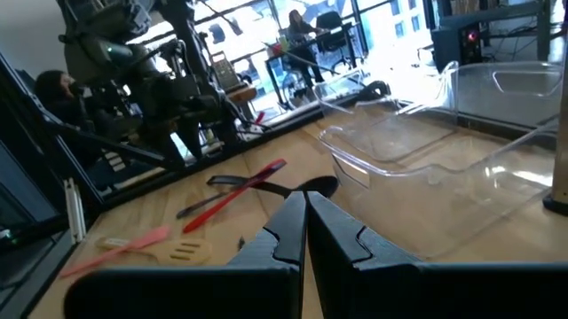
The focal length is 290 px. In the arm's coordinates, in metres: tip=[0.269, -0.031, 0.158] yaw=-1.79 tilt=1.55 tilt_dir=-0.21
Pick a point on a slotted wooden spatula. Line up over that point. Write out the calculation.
Slotted wooden spatula: pixel (186, 252)
Spot straight below the gripper: below the image
Gap right in the image ~ -0.223 m
Gap up in the image ~ 0.240 m
Image right, in the arm's axes = (cos(yaw), sin(yaw)) = (cos(-1.79), sin(-1.79)) = (-0.217, -0.976)
Image up, in the arm's axes = (-sin(yaw), cos(yaw)) = (0.976, -0.217)
Move = gap right * image right + gap up * image up = -0.223 * (-0.217, -0.976) + 0.240 * (0.976, -0.217) = (0.283, 0.166) m
Goal = tip + move = (0.269, -0.031) + (0.283, 0.166) = (0.552, 0.135) m
Length of the move = sqrt(0.283**2 + 0.166**2) = 0.328 m
Lined up already (within 0.02 m)? 0.328 >= 0.02, so no
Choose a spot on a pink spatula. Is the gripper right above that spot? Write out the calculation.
Pink spatula: pixel (156, 235)
Spot straight below the gripper: below the image
Gap right in the image ~ -0.297 m
Gap up in the image ~ 0.303 m
Image right, in the arm's axes = (cos(yaw), sin(yaw)) = (cos(-1.79), sin(-1.79)) = (-0.217, -0.976)
Image up, in the arm's axes = (-sin(yaw), cos(yaw)) = (0.976, -0.217)
Move = gap right * image right + gap up * image up = -0.297 * (-0.217, -0.976) + 0.303 * (0.976, -0.217) = (0.360, 0.224) m
Goal = tip + move = (0.269, -0.031) + (0.360, 0.224) = (0.629, 0.193) m
Length of the move = sqrt(0.360**2 + 0.224**2) = 0.424 m
Lined up (within 0.02 m)? 0.424 >= 0.02, so no
